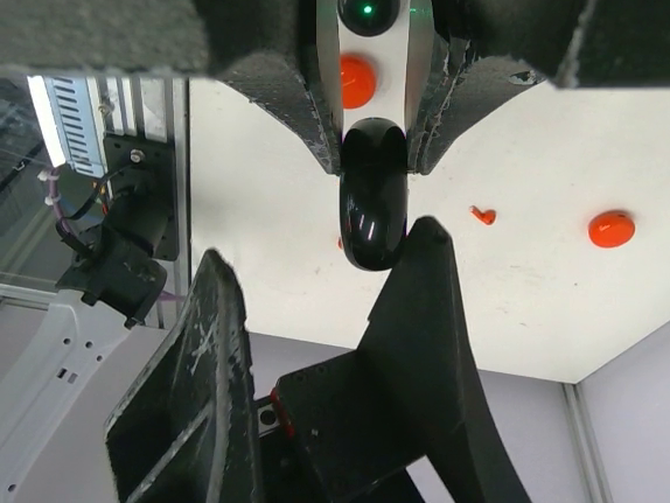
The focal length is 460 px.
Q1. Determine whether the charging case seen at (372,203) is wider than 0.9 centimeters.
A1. Yes.

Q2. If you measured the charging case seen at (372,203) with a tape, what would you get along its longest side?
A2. 4.6 centimeters.

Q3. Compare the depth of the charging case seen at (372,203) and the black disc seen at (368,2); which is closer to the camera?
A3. The charging case.

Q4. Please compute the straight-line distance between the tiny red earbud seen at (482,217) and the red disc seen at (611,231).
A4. 14.6 centimeters.

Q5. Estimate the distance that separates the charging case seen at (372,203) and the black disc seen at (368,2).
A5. 26.3 centimeters.

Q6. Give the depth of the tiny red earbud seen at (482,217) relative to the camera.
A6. 52.7 centimeters.

